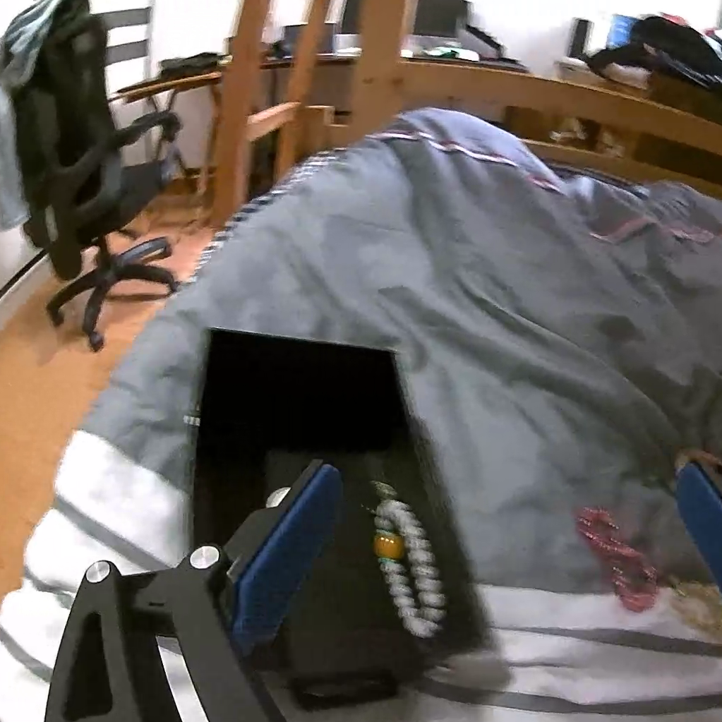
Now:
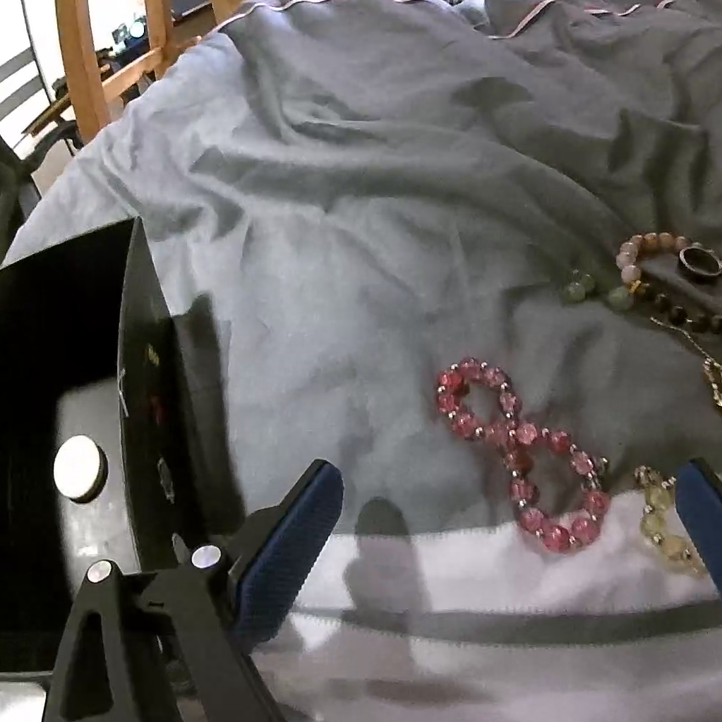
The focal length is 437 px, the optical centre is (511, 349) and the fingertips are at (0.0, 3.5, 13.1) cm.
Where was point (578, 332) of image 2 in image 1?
[652, 502]
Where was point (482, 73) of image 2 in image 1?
[614, 310]
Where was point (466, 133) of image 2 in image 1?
[603, 359]
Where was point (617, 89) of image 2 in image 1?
[691, 335]
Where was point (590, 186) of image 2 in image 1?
[668, 415]
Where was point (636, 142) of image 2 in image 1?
[700, 389]
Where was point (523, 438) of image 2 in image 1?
[622, 552]
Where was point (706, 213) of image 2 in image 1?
out of view
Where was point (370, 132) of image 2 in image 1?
[539, 335]
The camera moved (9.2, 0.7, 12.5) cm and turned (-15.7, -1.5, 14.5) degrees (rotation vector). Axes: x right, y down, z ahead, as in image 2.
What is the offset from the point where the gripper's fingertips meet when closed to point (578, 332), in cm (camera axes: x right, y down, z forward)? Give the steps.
In image 1: (652, 502)
Lens distortion: too large to triangulate
Depth by eye ~ 16.0 cm
Right of the camera = (x - centre x) * depth / focal length = (578 - 511) * 16.0 / 437 = 2.5 cm
Down from the camera = (y - centre y) * depth / focal length = (332 - 349) * 16.0 / 437 = -0.6 cm
From the fingertips = (right, down, depth) - fingertips = (2.5, -0.6, 16.0) - (0.0, 3.5, 13.1) = (2.5, -4.1, 2.9) cm
Between the fingers? no
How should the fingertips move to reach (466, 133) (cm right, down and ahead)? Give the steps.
In image 1: (603, 359)
Lens distortion: significant, but it mostly cancels in the depth
Without the rotation = (603, 359) rotated by (15.7, 1.5, -14.5) degrees = (603, 211)
Shift in x = 603 - 466 = 137 px
Pixels from centre = 603 - 511 = 92 px
Depth = (focal length * move right - pixels from centre * move ahead) / shift = (437 * 9.2 - 92 * 12.5) / 137 = (4020.4 - 1150) / 137 = 2870.4 / 137 = 21.0 cm
Right of the camera ~ -2.4 cm
Down from the camera ~ -11.5 cm
From the fingertips = (right, down, depth) - fingertips = (-2.4, -11.5, 21.0) - (0.0, 3.5, 13.1) = (-2.4, -15.0, 7.9) cm
Between the fingers? no
